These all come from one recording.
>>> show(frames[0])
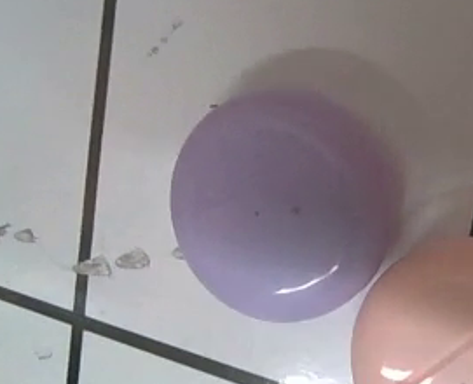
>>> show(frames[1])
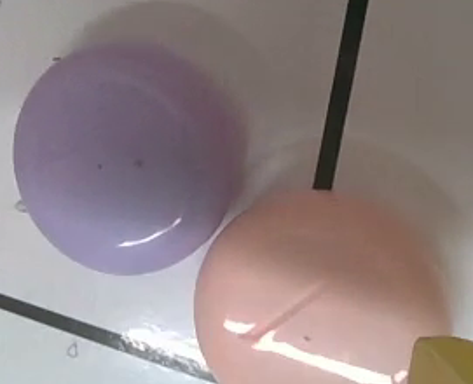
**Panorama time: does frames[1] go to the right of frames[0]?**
Yes

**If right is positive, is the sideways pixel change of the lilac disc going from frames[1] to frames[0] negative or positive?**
Positive

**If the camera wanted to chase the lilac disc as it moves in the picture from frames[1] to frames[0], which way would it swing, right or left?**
Right

